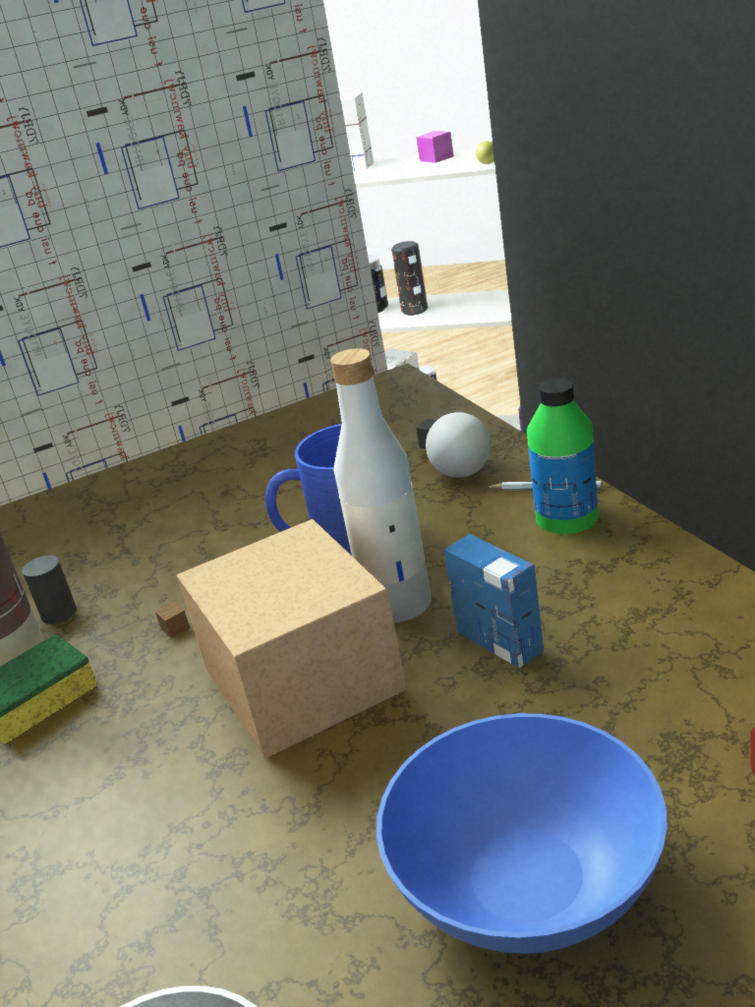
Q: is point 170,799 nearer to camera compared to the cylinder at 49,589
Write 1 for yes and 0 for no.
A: 1
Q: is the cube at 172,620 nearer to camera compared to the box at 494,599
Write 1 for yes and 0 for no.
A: 0
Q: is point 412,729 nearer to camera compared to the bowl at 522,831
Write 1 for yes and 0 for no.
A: 0
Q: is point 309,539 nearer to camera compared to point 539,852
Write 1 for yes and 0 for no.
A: 0
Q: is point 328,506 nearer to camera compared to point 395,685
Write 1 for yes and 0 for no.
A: 0
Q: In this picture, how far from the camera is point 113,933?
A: 64.6 centimeters.
